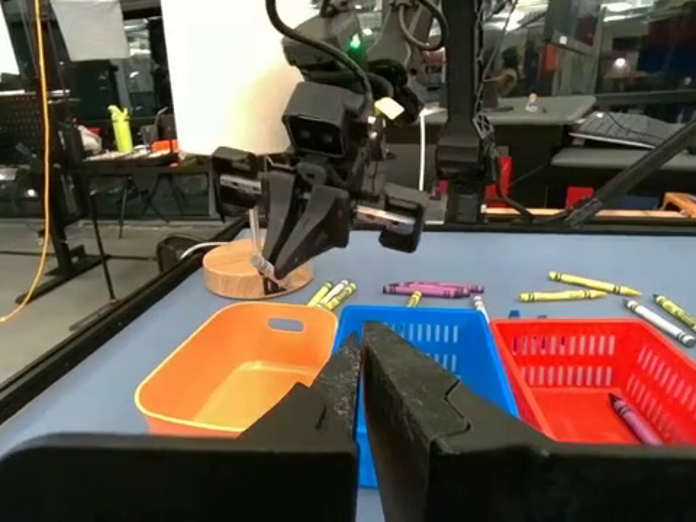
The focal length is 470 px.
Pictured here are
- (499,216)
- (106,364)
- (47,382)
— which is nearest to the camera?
(47,382)

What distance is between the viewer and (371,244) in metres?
0.697

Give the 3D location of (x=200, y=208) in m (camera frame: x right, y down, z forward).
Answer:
(-1.149, -0.412, 3.570)

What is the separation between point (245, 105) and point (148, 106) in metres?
3.386

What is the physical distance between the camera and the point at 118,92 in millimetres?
2571

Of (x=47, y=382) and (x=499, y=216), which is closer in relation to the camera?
(x=47, y=382)

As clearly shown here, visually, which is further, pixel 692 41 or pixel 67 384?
pixel 692 41

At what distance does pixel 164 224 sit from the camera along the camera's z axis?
11.956ft

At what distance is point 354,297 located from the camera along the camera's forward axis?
543 millimetres

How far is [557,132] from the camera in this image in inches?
45.65

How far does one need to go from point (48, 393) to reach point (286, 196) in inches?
10.41

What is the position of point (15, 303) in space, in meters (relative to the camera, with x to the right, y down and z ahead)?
(-1.849, 0.237, 2.433)

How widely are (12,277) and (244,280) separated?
303.9 centimetres

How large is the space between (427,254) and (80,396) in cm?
45.1

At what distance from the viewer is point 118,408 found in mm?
360

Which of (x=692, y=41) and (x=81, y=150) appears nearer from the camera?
(x=81, y=150)

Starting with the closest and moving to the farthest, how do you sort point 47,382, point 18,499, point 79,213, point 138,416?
point 18,499
point 138,416
point 47,382
point 79,213

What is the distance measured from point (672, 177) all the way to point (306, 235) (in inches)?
34.18

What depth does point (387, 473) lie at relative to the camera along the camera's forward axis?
82 millimetres

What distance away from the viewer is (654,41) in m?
3.162

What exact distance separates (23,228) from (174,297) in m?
4.116

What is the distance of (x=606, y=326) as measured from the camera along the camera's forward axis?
365mm

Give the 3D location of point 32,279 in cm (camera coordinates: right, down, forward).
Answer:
(-198.0, 11.3, 276.4)
